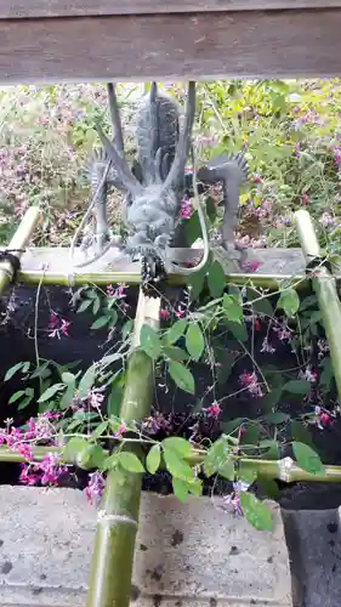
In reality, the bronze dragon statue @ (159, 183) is 1.1 ft wide.
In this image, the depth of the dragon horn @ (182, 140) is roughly 6.1 ft.
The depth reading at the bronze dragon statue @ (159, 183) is 6.3 ft.
